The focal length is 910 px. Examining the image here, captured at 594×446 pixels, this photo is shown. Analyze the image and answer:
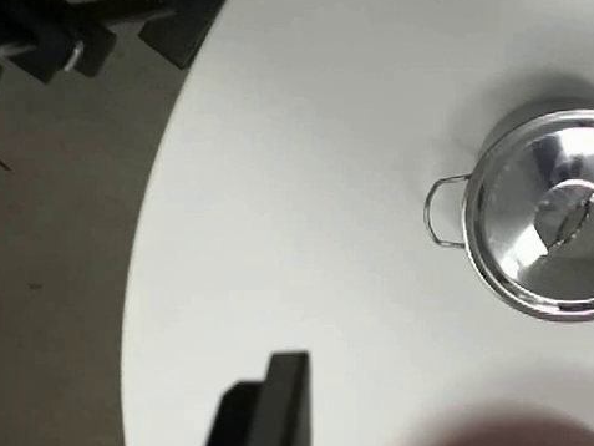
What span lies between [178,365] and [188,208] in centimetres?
9.7

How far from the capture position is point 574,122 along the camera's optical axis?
39.0cm

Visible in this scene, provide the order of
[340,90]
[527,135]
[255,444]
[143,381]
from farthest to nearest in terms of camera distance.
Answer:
[143,381] > [340,90] > [527,135] > [255,444]

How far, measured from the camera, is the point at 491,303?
0.49 metres

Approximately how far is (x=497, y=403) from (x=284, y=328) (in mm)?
130

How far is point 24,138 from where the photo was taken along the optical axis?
4.498 feet

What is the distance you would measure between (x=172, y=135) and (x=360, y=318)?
0.471 ft

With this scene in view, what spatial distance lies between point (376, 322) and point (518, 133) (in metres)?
0.16

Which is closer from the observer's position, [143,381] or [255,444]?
[255,444]

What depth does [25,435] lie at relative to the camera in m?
1.52

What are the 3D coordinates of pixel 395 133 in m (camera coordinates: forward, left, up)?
(0.479, -0.052, 0.046)

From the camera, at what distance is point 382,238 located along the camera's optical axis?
19.56 inches

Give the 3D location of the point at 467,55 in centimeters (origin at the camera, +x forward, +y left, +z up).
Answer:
(46.2, -8.7, 8.4)

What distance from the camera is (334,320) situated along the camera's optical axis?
0.52 m

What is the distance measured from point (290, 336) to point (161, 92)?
0.85 meters

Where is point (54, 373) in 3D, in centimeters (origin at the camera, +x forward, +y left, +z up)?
(147.6, 38.1, -23.9)

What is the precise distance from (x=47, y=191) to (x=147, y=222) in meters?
0.91

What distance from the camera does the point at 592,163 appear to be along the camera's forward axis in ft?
1.29

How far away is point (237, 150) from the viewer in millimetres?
499

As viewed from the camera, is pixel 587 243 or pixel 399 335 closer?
pixel 587 243

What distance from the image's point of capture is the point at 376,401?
525 millimetres

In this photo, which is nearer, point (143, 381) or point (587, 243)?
point (587, 243)

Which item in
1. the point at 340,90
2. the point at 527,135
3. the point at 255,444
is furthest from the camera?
the point at 340,90
